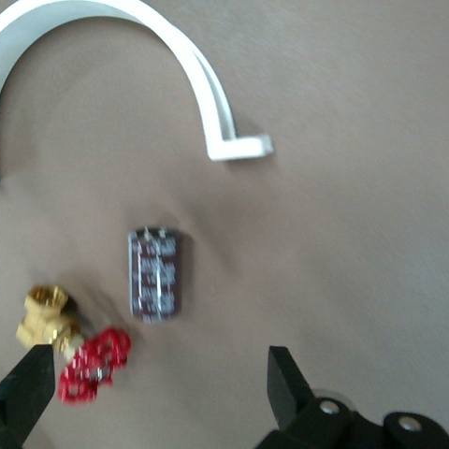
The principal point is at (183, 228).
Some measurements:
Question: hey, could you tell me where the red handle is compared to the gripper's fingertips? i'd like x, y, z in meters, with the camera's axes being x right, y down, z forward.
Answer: -0.039, 0.014, 0.038

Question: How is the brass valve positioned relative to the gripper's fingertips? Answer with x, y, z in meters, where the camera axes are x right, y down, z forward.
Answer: -0.074, -0.004, 0.063

